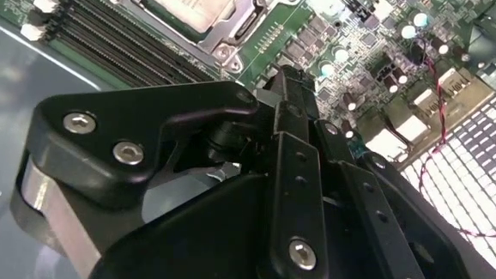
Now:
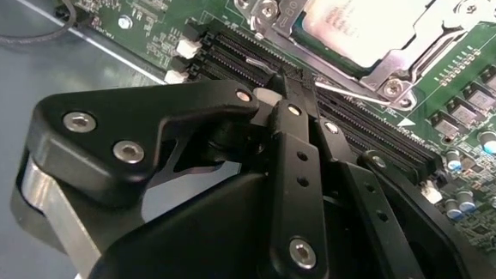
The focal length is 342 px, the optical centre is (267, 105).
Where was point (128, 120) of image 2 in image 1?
on the gripper
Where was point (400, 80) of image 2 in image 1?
[228, 45]
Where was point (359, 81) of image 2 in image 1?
[196, 45]
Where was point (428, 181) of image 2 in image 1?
hidden
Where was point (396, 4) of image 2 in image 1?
out of view
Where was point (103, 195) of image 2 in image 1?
on the gripper
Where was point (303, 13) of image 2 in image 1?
out of view
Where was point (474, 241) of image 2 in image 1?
hidden
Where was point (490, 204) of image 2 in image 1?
hidden
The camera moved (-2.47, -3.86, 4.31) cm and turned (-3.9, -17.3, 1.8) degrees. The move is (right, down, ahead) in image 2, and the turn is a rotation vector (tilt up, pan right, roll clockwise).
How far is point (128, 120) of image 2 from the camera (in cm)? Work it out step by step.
Same point in image 1: it moves with the camera, so can't triangulate
Depth ≈ 7.7 cm
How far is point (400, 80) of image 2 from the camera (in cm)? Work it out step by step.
Same point in image 1: (228, 45)
Lens distortion: small
Corrected for the turn = (228, 45) rotated by (3.9, 17.3, -1.8) degrees = (330, 19)
Disparity in x = 330 - 400 = -70 px
Pixels from centre = 330 - 267 = 63 px
Depth = (focal length × move right - pixels from centre × move ahead) / disparity = (342 × (-2.47) - 63 × 4.31) / (-70) = (-844.74 - 271.53) / (-70) = -1116.27 / (-70) = 15.9 cm
